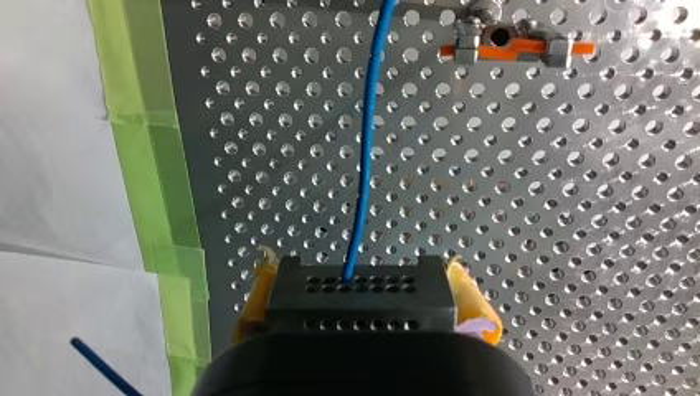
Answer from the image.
The connector located at (350, 274) is how far from the camera in inches? No need to be exact. Just the number.
Answer:
5
Which is farther from the spot the photo was taken from, the orange clip located at (510, 50) or the spot at pixel (608, 281)?
Answer:
spot at pixel (608, 281)
In this picture, how far from the camera is the spot at pixel (189, 202) in inches? No need to be exact. Just the number.
Answer:
14
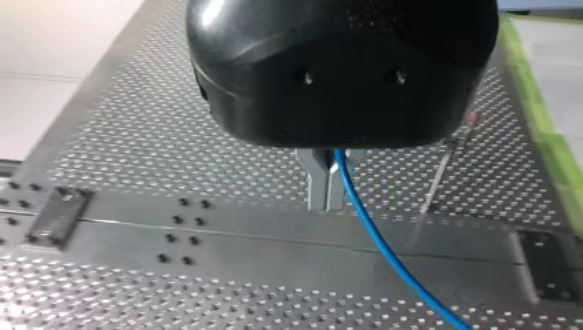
The spot at pixel (569, 172) is how far from the camera in inches? No need to be exact. Just the number.
Answer:
25
Which is farther from the spot the photo was taken from, the spot at pixel (538, 300) or the spot at pixel (534, 178)?
Answer:
spot at pixel (534, 178)
In this picture, how far from the camera is the spot at pixel (498, 65) in inches? No need to be exact. Just the number.
Answer:
33
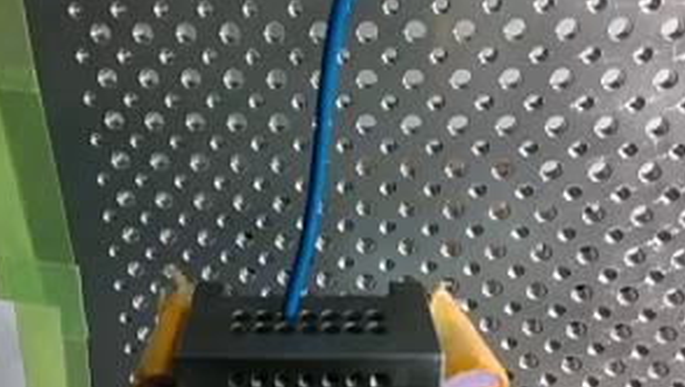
The spot at pixel (171, 196) is how far from the camera in inches? No need to be exact. Just the number.
Answer:
13
In this picture, how far from the camera is the spot at pixel (33, 61) in inches? No need to be exact. Just the number.
Answer:
13
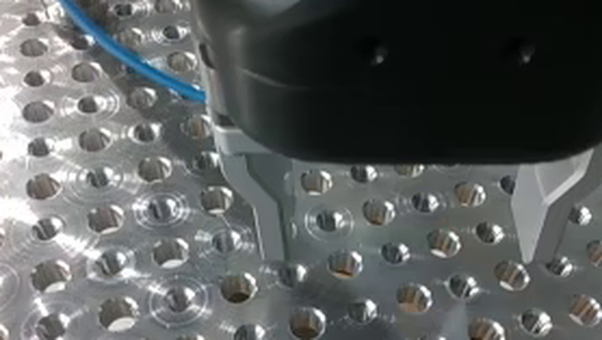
The spot at pixel (159, 68) is how far from the camera in inches? No need to be exact. Just the number.
Answer:
8
In this picture, how far from the camera is the spot at pixel (202, 319) in inches? No need to be exact. Just the number.
Answer:
6
